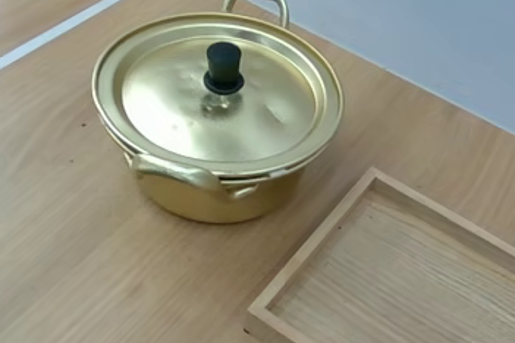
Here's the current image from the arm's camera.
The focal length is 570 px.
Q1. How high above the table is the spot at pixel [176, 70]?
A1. 74 millimetres

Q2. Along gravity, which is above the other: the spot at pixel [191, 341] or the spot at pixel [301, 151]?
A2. the spot at pixel [301, 151]

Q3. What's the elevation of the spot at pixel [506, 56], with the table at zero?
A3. 64 millimetres

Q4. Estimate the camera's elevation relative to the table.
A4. 328 millimetres

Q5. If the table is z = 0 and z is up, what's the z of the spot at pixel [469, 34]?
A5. 68 millimetres

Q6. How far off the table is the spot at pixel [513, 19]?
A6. 95 millimetres

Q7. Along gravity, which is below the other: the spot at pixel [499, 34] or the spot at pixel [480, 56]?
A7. the spot at pixel [480, 56]

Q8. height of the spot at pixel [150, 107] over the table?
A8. 72 millimetres

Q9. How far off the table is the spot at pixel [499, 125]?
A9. 0 millimetres

